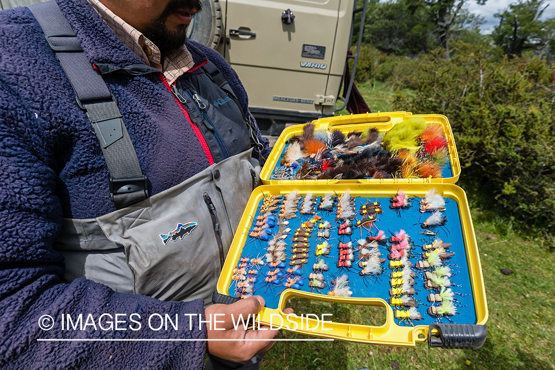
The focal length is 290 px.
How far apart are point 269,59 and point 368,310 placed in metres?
3.19

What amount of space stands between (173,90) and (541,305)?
3.74 m

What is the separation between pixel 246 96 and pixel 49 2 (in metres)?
1.09

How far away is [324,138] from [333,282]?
3.79 ft

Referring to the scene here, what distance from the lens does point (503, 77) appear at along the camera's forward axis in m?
4.36

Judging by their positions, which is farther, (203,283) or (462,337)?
(203,283)

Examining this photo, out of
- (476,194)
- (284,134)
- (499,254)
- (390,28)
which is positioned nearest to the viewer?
(284,134)

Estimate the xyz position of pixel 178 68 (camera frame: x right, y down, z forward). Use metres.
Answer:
(-0.50, -0.59, 1.48)

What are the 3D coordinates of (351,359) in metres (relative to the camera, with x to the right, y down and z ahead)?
(0.63, 1.50, 2.52)

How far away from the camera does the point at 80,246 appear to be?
1125 mm

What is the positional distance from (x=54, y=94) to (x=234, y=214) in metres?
0.89

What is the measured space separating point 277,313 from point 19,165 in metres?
1.04

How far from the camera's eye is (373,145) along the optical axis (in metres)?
1.99

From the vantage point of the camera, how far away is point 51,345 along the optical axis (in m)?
0.87

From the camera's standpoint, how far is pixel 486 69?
193 inches

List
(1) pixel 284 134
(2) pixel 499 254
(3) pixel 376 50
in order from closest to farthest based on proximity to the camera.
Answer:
(1) pixel 284 134 < (2) pixel 499 254 < (3) pixel 376 50

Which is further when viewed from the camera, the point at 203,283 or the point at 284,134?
the point at 284,134

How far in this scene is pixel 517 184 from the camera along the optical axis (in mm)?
3545

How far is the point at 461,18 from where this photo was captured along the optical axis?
35.6m

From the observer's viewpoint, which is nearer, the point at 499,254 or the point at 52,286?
the point at 52,286

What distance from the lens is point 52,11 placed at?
113 cm

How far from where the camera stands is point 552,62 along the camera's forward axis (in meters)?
5.08

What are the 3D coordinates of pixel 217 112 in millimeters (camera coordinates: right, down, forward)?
(-315, -381, 1546)
